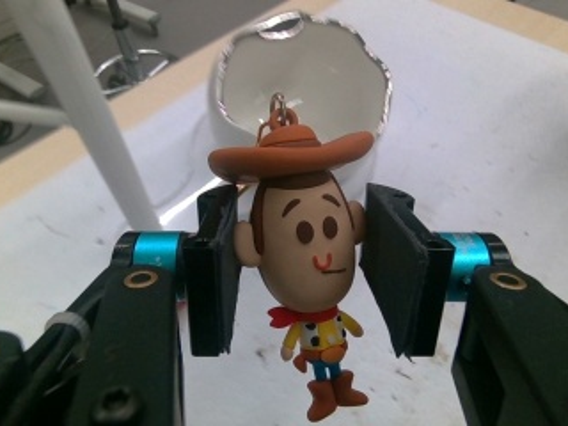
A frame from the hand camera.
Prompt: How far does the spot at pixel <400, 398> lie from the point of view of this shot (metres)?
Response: roughly 0.242 metres

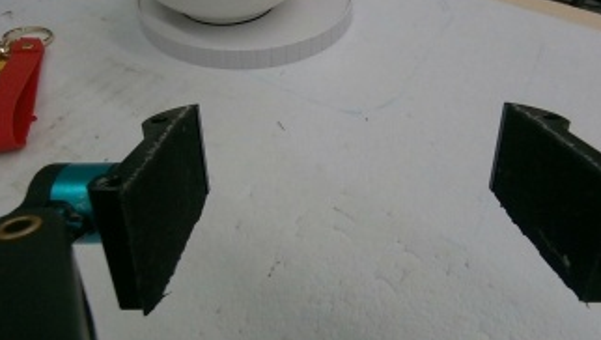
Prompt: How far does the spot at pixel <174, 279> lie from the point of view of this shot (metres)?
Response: roughly 0.179 metres

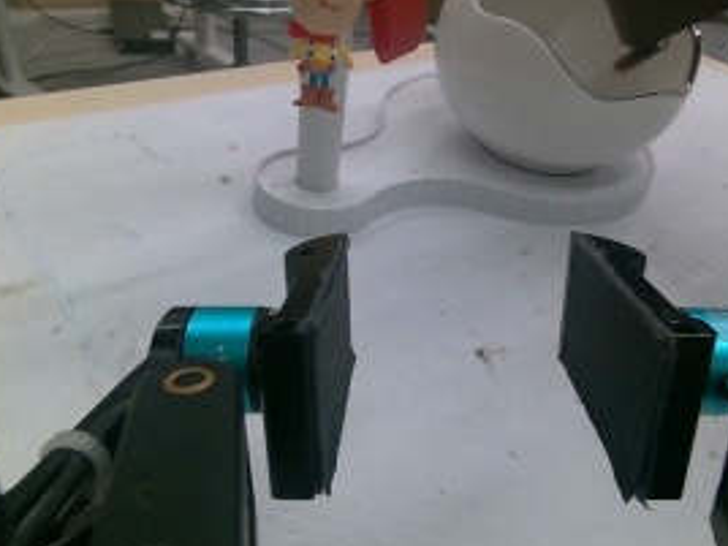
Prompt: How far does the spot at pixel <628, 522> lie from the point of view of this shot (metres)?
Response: roughly 0.174 metres

